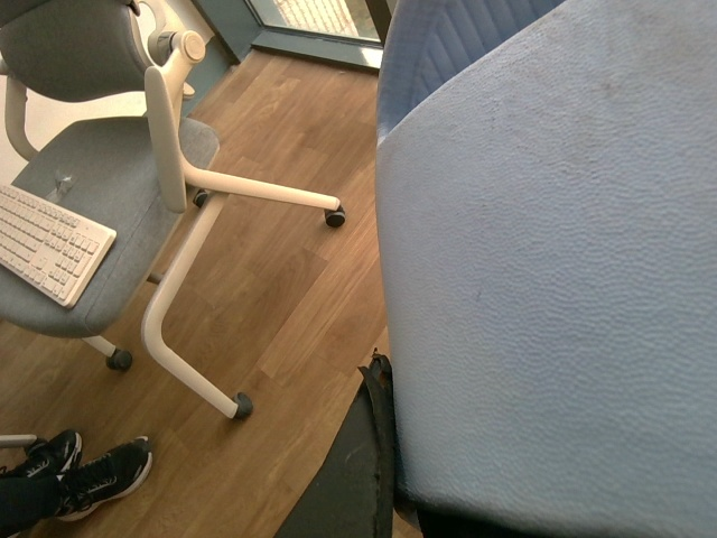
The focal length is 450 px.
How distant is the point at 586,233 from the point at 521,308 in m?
0.01

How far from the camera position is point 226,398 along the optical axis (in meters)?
0.86

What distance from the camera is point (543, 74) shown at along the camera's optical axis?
0.06 meters

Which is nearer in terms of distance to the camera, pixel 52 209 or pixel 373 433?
pixel 373 433

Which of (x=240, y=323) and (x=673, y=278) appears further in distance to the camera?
(x=240, y=323)

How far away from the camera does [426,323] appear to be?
0.237ft

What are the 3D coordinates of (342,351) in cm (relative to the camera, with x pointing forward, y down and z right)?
(91.1, 15.5, -3.2)

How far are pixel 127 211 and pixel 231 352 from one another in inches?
17.35

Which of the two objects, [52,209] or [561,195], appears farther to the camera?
[52,209]

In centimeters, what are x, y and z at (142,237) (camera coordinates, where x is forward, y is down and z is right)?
(65.7, -5.6, -31.7)

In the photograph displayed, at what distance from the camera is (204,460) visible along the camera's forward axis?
0.90m

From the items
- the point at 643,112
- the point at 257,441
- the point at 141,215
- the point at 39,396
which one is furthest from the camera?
the point at 39,396

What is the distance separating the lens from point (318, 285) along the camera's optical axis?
1017 mm

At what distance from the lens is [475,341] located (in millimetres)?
65

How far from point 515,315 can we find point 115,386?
1217mm

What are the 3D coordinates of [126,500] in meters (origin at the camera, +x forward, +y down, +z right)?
(0.922, 0.469, -0.483)

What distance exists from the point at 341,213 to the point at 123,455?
698 millimetres

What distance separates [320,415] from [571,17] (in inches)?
33.74

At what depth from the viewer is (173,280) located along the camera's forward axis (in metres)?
0.71

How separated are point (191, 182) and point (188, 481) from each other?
59.8cm

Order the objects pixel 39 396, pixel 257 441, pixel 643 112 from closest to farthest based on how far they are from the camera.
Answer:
pixel 643 112, pixel 257 441, pixel 39 396

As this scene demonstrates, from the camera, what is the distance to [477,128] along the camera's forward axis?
0.07 m

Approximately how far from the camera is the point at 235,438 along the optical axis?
89.7cm
